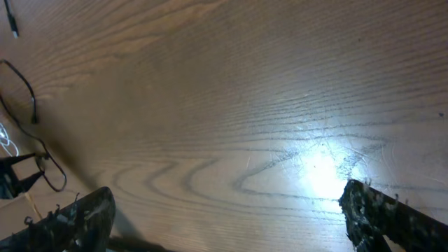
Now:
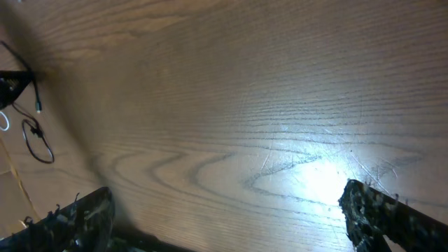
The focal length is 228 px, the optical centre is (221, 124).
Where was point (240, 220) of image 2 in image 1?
[234, 221]
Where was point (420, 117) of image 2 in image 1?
[377, 106]
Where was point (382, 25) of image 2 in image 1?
[330, 25]
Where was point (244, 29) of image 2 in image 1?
[211, 42]
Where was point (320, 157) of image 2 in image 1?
[297, 154]
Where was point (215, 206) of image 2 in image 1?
[210, 210]
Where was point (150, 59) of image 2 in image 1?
[134, 77]
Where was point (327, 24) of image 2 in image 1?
[282, 30]
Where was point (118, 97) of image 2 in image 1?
[111, 116]
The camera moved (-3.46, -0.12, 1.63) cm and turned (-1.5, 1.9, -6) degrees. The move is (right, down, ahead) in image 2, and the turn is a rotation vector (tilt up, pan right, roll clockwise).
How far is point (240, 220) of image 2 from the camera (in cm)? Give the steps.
Same point in image 1: (234, 221)
Lens distortion: small
Without the rotation = (234, 221) rotated by (1.5, -1.9, 6) degrees = (217, 214)
Parallax in x = 217 - 240 = -23 px
Pixels from centre = 217 - 221 = -4 px
Depth = (focal length × move right - pixels from centre × move ahead) / parallax = (228 × (-3.46) - (-4) × 1.63) / (-23) = (-788.88 - (-6.52)) / (-23) = -782.36 / (-23) = 34.0 cm
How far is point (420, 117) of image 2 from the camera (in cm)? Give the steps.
Same point in image 1: (377, 106)
Lens distortion: small
Without the rotation = (377, 106) rotated by (1.5, -1.9, 6) degrees = (368, 116)
Parallax in x = 368 - 420 = -52 px
Pixels from centre = 368 - 221 = 147 px
Depth = (focal length × move right - pixels from centre × move ahead) / parallax = (228 × (-3.46) - 147 × 1.63) / (-52) = (-788.88 - 239.61) / (-52) = -1028.49 / (-52) = 19.8 cm
